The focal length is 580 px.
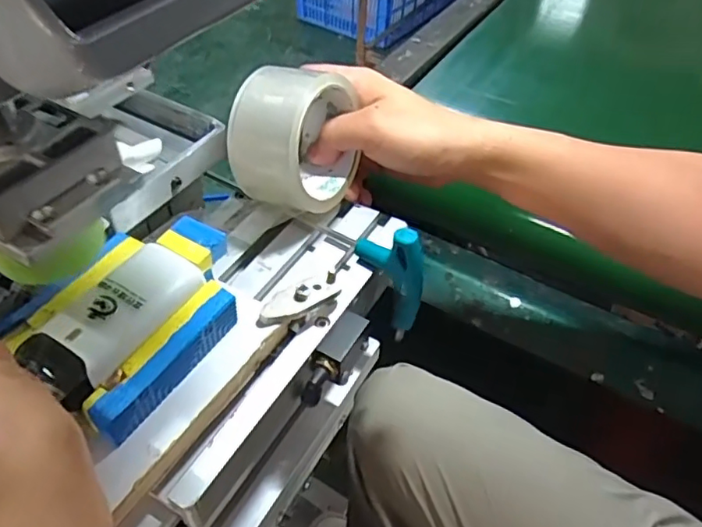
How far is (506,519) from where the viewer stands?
455mm

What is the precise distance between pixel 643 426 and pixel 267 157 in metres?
0.486

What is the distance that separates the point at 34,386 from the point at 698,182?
0.400 m

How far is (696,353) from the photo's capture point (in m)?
0.602

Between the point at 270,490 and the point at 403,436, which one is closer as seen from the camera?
the point at 270,490

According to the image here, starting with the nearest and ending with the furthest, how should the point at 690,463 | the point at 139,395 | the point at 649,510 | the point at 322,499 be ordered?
the point at 139,395, the point at 649,510, the point at 690,463, the point at 322,499

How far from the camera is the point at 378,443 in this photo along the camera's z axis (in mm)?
493

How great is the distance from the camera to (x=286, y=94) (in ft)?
1.186

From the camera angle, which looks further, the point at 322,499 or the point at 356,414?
the point at 322,499

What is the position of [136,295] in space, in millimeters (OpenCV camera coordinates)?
(-109, 16, 294)

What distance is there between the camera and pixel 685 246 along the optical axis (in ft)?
1.265

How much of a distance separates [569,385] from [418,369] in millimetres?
190

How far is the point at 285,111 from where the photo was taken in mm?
360

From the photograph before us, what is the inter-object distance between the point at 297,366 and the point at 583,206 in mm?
229

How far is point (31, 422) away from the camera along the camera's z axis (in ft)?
0.643

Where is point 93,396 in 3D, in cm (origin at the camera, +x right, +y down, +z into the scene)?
(-12.1, 6.3, 27.1)

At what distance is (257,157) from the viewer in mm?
375

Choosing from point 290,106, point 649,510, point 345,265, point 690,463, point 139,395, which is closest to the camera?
point 139,395

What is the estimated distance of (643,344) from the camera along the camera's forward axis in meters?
0.616

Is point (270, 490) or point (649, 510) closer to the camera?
point (270, 490)

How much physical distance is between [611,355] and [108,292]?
0.520m

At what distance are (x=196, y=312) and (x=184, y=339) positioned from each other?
0.016 m

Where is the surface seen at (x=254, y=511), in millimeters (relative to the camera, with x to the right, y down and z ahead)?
(-61, 156, 363)
